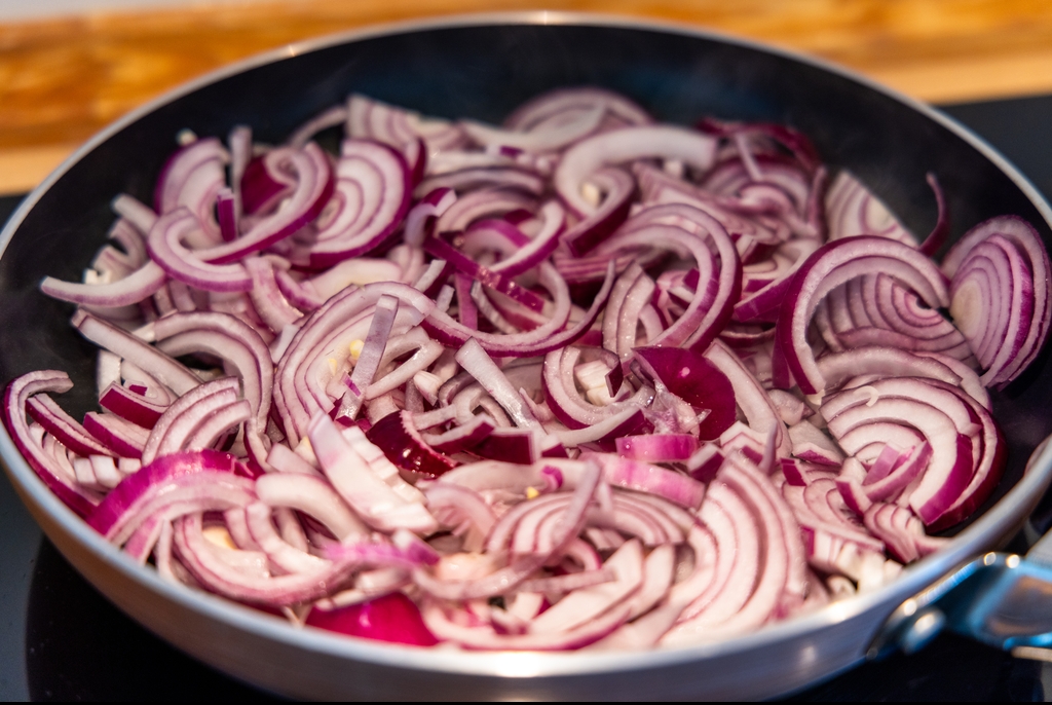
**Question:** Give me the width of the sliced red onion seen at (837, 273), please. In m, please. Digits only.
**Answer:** 0.049

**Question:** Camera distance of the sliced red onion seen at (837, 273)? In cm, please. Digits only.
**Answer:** 37.4

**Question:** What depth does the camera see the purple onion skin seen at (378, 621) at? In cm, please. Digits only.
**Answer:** 30.3

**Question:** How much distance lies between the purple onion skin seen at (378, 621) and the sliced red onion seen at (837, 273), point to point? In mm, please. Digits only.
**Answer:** 173

